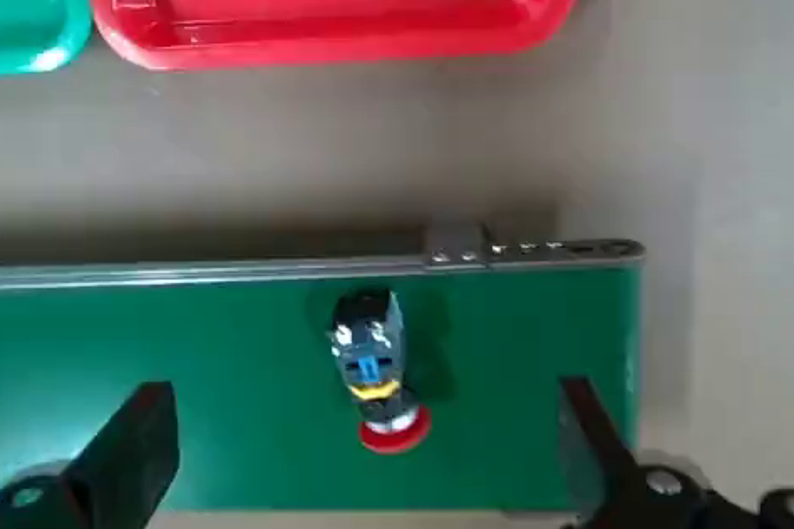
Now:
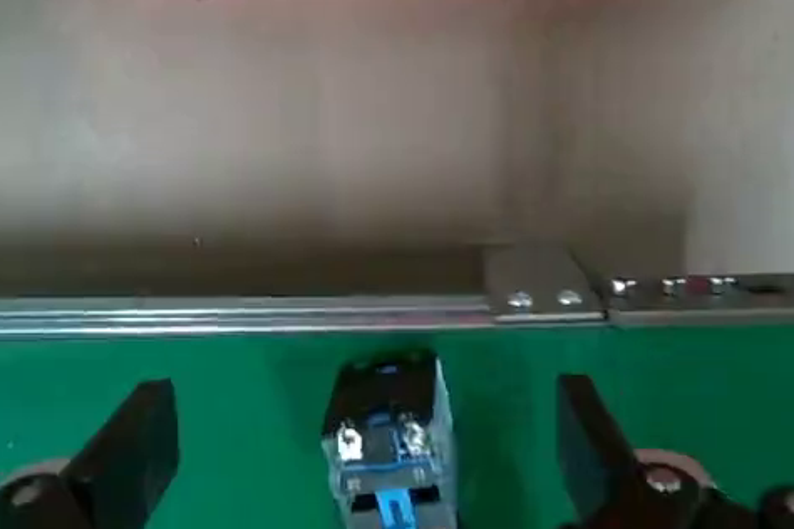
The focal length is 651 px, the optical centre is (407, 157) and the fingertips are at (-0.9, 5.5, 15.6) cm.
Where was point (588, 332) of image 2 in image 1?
[478, 275]
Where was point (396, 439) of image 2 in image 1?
[368, 332]
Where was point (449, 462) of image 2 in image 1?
[399, 346]
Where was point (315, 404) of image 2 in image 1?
[324, 317]
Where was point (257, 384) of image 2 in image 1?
[292, 309]
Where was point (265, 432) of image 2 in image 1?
[296, 335]
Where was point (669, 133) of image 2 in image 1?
[542, 152]
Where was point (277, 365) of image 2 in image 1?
[304, 298]
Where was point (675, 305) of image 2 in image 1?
[527, 259]
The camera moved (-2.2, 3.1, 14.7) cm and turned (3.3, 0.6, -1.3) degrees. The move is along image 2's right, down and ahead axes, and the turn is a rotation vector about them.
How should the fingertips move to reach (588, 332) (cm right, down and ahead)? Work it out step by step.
Match in image 1: (478, 275)
Lens distortion: small
Without the rotation = (478, 275) rotated by (-3.3, -0.6, 1.3) degrees = (469, 316)
Parallax in x = 469 - 588 = -119 px
Pixels from centre = 469 - 407 = 62 px
Depth = (focal length * move right - pixels from centre * move ahead) / parallax = (651 * (-2.2) - 62 * 14.7) / (-119) = (-1432.2 - 911.4) / (-119) = -2343.6 / (-119) = 19.7 cm
Right of the camera = (x - centre x) * depth / focal length = (588 - 407) * 19.7 / 651 = 5.5 cm
Down from the camera = (y - centre y) * depth / focal length = (332 - 157) * 19.7 / 651 = 5.3 cm
From the fingertips = (right, down, depth) - fingertips = (5.5, 5.3, 19.7) - (-0.9, 5.5, 15.6) = (6.4, -0.2, 4.1) cm
If I closed now, would that point be between the fingertips? no
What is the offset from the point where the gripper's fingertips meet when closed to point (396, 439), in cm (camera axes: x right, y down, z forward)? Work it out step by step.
Match in image 1: (368, 332)
Lens distortion: small
Without the rotation = (368, 332) rotated by (-3.3, -0.6, 1.3) degrees = (356, 372)
Parallax in y = 372 - 439 = -67 px
Pixels from centre = 372 - 157 = 215 px
Depth = (focal length * move down - pixels from centre * move ahead) / parallax = (651 * 3.1 - 215 * 14.7) / (-67) = (2018.1 - 3160.5) / (-67) = -1142.4 / (-67) = 17.1 cm
Right of the camera = (x - centre x) * depth / focal length = (396 - 407) * 17.1 / 651 = -0.3 cm
Down from the camera = (y - centre y) * depth / focal length = (439 - 157) * 17.1 / 651 = 7.4 cm
From the fingertips = (right, down, depth) - fingertips = (-0.3, 7.4, 17.1) - (-0.9, 5.5, 15.6) = (0.6, 1.9, 1.5) cm
If I closed now, would that point be between the fingertips? no
